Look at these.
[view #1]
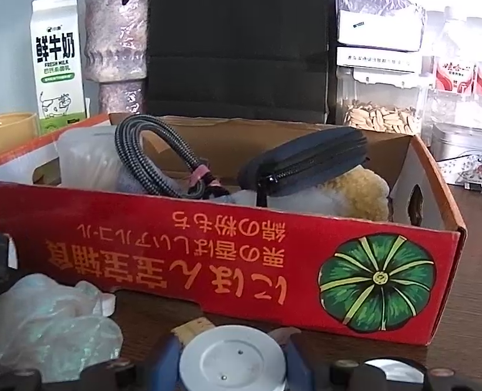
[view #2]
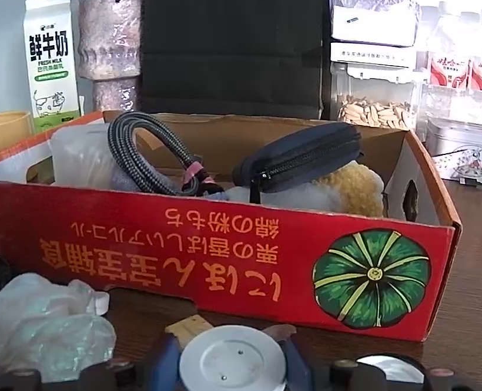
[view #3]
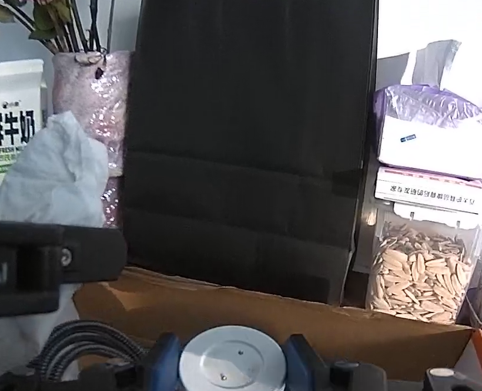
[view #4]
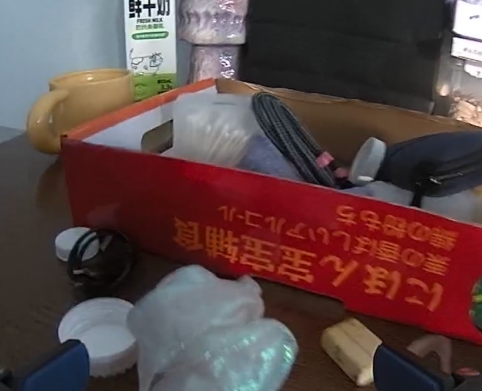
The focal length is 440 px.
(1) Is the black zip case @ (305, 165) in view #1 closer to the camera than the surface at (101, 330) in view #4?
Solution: No
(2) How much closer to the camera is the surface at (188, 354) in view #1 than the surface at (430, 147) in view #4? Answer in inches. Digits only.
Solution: 4.7
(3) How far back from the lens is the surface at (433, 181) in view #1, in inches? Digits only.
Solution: 10.9
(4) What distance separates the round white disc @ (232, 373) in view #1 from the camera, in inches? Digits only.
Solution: 4.9
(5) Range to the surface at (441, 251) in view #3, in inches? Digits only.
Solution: 14.6
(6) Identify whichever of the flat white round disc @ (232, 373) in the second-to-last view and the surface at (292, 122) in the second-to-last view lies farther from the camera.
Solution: surface at (292, 122) in the second-to-last view
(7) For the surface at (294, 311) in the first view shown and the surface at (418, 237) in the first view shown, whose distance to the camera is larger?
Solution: surface at (294, 311) in the first view shown
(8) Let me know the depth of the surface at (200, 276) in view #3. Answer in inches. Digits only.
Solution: 18.4
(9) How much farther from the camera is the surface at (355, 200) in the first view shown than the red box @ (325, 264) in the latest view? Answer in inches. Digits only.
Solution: 2.6
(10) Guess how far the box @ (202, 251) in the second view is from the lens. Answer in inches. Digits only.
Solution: 9.0
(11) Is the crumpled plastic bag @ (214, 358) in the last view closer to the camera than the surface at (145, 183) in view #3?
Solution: Yes
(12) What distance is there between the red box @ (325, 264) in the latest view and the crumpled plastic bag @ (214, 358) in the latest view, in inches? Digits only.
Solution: 4.6
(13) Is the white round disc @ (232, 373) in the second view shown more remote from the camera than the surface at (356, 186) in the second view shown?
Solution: No
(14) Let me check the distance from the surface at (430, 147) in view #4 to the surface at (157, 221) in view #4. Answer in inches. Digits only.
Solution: 6.8
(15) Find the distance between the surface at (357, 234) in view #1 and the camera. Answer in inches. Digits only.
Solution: 8.0
